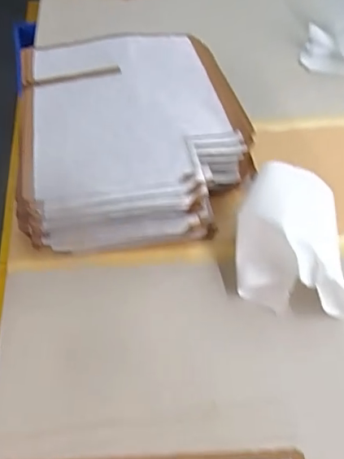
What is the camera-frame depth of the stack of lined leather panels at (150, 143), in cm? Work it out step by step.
Edges: (19, 140), (253, 140)
Actual span across the view ≈ 23.7 cm
Apparent span = 253 − 19 = 234 px
Focal length ≈ 460 px
Distance = focal length × actual span / apparent span = 460 × 23.7 / 234 = 46.6 cm
